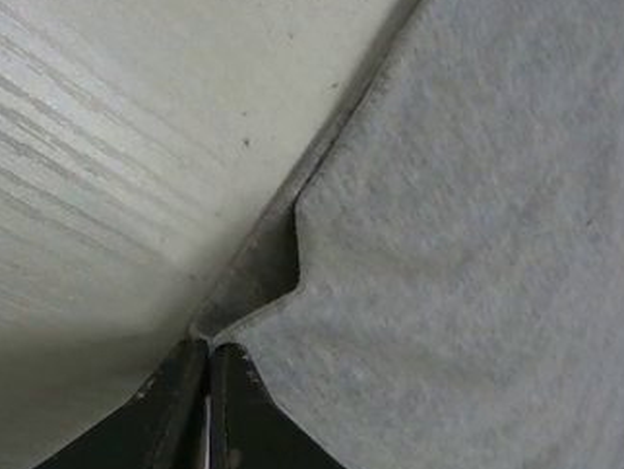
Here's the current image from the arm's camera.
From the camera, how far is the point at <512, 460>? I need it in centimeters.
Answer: 28.7 centimeters.
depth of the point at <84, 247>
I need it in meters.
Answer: 0.129 meters.
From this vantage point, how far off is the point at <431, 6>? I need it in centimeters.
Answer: 19.1 centimeters.
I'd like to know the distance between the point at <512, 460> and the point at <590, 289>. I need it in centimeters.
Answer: 7.4 centimeters.
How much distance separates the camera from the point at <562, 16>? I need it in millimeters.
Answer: 243 millimeters.
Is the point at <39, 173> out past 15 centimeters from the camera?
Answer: No.
